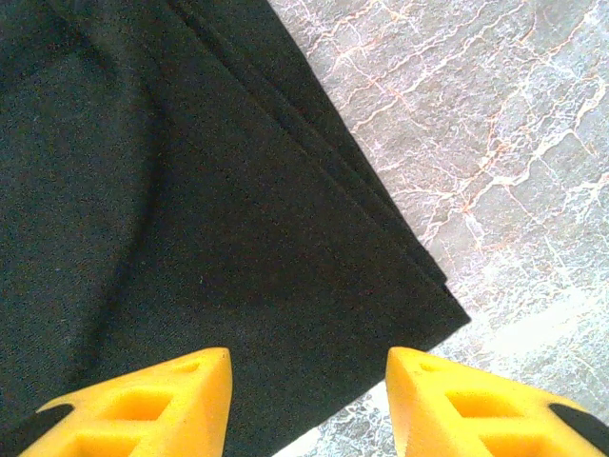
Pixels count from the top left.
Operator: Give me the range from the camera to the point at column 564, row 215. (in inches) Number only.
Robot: 4.9
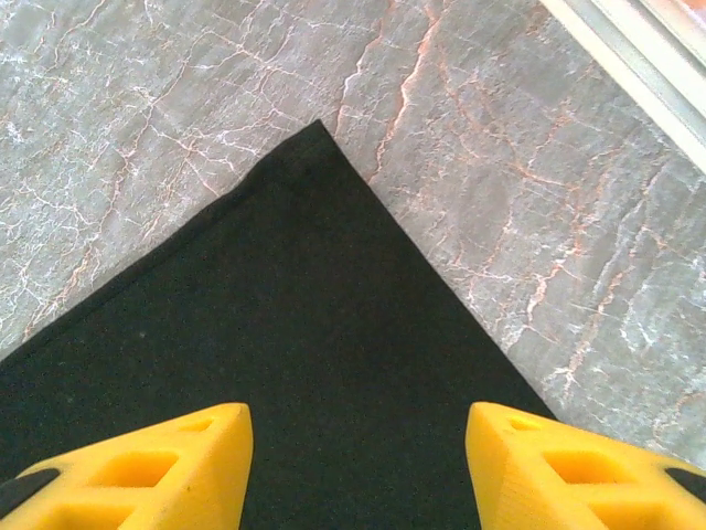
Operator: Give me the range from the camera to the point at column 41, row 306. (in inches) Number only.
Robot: 6.8
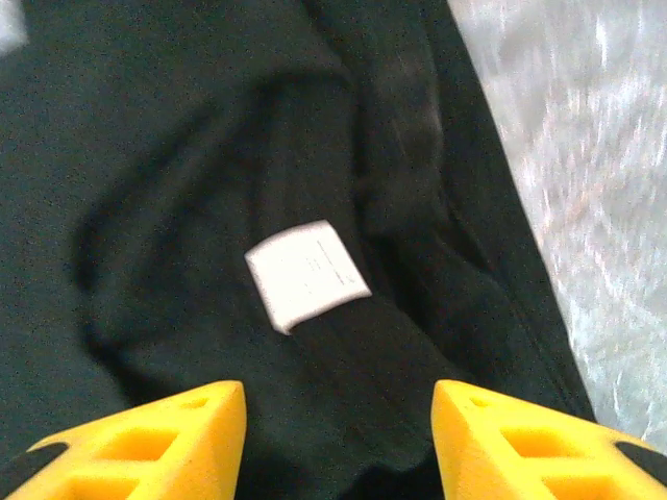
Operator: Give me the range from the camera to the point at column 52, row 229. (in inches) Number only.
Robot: 5.3
